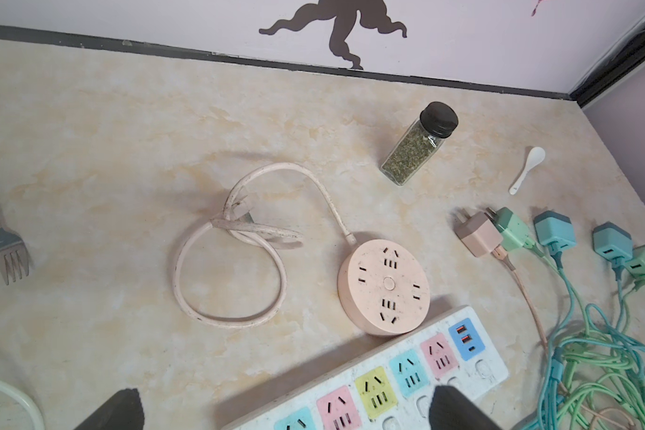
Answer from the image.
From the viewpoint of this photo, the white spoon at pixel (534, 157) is 54.7 cm away.
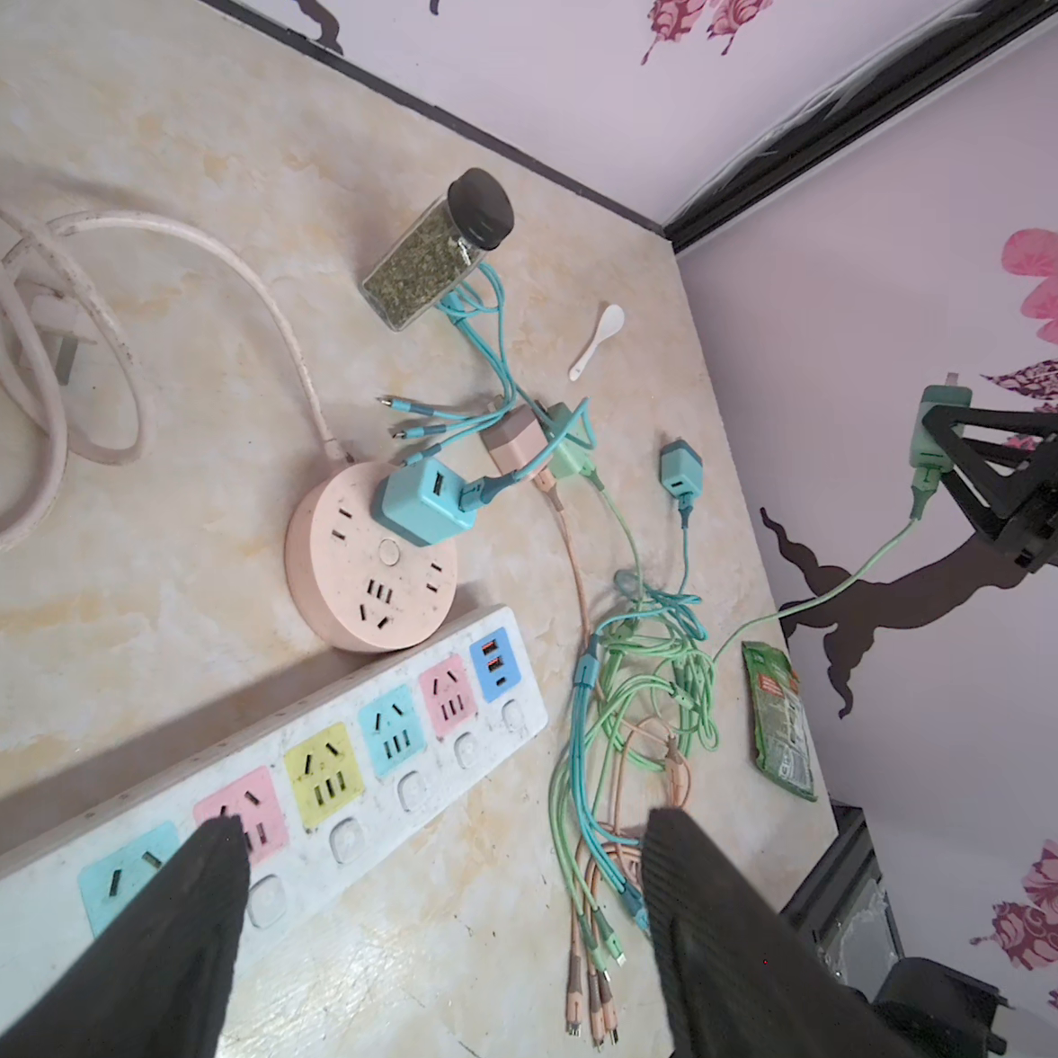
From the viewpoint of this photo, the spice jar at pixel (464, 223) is 34.9 cm away.
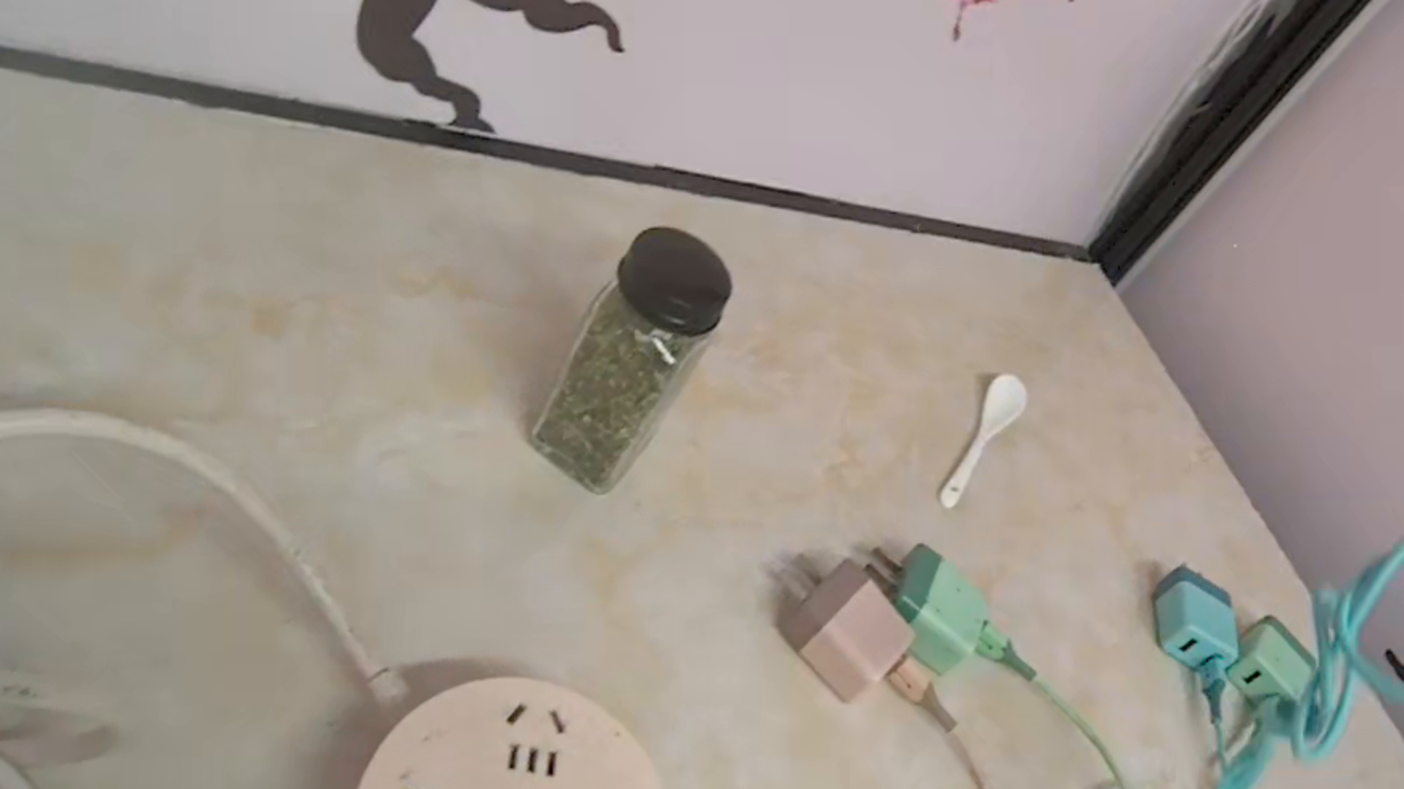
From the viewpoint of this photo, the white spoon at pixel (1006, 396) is 67.1 cm away.
